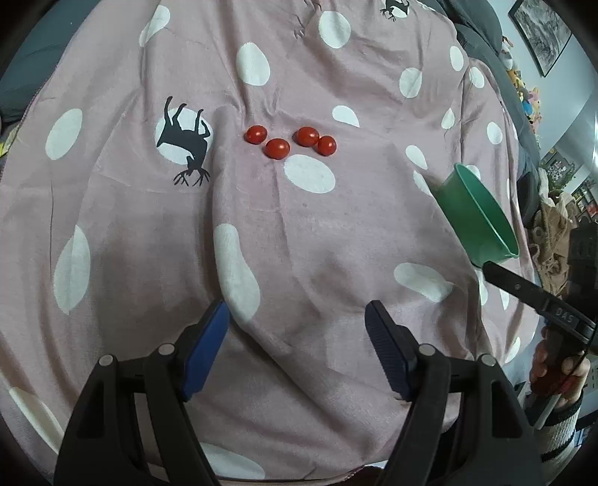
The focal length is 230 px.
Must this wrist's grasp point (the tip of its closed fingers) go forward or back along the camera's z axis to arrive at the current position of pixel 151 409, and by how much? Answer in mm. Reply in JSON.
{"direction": "back", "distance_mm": 87}

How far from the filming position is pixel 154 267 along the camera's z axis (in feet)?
0.46

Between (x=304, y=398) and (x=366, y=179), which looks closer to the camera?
(x=304, y=398)

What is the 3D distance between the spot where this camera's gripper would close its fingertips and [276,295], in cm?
2.9

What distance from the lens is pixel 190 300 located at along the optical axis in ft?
0.45

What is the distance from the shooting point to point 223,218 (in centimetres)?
15.5

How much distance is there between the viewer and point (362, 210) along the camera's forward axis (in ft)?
0.88

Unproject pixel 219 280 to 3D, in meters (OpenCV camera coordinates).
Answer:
(-0.048, 0.022, 0.131)

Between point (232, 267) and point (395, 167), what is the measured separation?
30.5 centimetres

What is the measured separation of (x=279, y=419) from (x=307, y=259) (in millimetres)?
128

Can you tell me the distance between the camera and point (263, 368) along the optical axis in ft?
0.42

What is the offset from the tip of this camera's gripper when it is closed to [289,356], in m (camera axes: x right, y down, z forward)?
(-0.005, 0.026, -0.015)

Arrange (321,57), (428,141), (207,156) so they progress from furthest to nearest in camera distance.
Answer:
(428,141) → (321,57) → (207,156)

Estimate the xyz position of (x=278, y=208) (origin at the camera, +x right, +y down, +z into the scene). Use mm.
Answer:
(-20, -36, 221)

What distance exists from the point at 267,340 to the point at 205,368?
0.05 m

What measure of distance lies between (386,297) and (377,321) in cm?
8.2

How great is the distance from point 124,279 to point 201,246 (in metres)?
0.07

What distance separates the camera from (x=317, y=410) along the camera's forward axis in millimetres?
124

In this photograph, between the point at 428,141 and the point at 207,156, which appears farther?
the point at 428,141

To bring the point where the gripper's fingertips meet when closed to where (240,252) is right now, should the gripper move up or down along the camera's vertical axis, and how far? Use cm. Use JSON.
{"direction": "up", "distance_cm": 2.9}

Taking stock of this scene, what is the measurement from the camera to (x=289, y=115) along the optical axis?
0.951ft

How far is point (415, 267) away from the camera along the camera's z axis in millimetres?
234

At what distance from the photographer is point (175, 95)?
0.615 feet

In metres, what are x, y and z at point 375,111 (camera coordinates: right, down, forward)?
(0.153, -0.266, 0.385)

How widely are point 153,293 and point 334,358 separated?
0.13 metres

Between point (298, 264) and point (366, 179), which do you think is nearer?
point (298, 264)

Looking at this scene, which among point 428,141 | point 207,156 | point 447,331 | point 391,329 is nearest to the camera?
point 391,329
